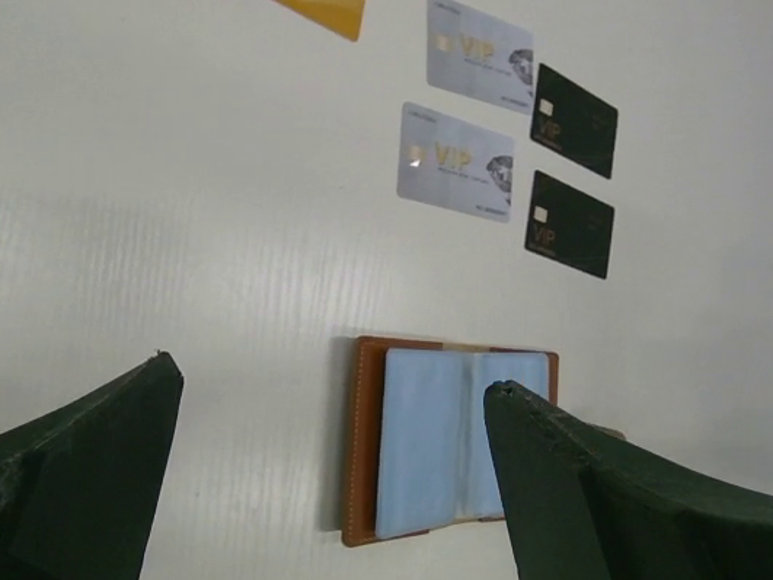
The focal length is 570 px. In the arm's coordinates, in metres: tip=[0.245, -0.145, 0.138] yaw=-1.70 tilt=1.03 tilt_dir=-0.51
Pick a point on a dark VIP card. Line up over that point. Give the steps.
Dark VIP card: pixel (574, 124)
Spot straight below the gripper: (192, 373)
Offset right in the image ≈ 0.256 m
Offset up in the image ≈ 0.163 m
Image right, in the arm's axes = (cos(yaw), sin(yaw)) = (cos(-1.70), sin(-1.70)) = (-0.129, -0.992)
Image up, in the arm's axes = (-sin(yaw), cos(yaw)) = (0.992, -0.129)
Move = offset right × image right + offset up × image up = 0.256 × (-0.129, -0.992) + 0.163 × (0.992, -0.129) = (0.129, -0.275) m
New position = tip + move = (0.245, -0.145) + (0.129, -0.275) = (0.374, -0.420) m
Distance to move = √(0.129² + (-0.275)²) = 0.304 m
Lined up to begin with (within 0.02 m)? 0.304 ≥ 0.02, so no
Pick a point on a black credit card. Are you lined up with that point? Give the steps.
Black credit card: pixel (571, 223)
Spot straight below the gripper: (192, 373)
Offset right in the image ≈ 0.254 m
Offset up in the image ≈ 0.095 m
Image right, in the arm's axes = (cos(yaw), sin(yaw)) = (cos(-1.70), sin(-1.70)) = (-0.129, -0.992)
Image up, in the arm's axes = (-sin(yaw), cos(yaw)) = (0.992, -0.129)
Move = offset right × image right + offset up × image up = 0.254 × (-0.129, -0.992) + 0.095 × (0.992, -0.129) = (0.061, -0.264) m
New position = tip + move = (0.245, -0.145) + (0.061, -0.264) = (0.306, -0.409) m
Distance to move = √(0.061² + (-0.264)²) = 0.271 m
Lined up (within 0.02 m)? 0.271 ≥ 0.02, so no
